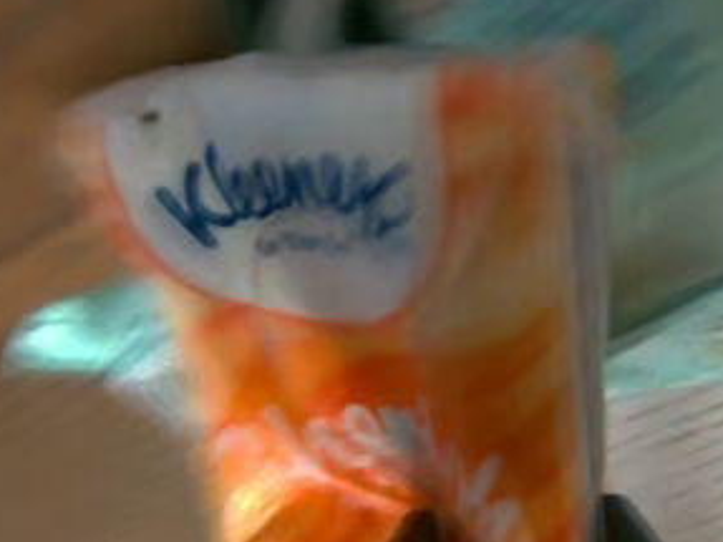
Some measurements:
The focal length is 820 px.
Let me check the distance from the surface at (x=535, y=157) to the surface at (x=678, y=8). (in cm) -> 3.7 centimetres
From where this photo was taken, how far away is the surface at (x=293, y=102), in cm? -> 8.7 centimetres
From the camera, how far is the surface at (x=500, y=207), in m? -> 0.080 metres
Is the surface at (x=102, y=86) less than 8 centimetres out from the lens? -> nope
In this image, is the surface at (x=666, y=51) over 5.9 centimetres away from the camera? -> yep
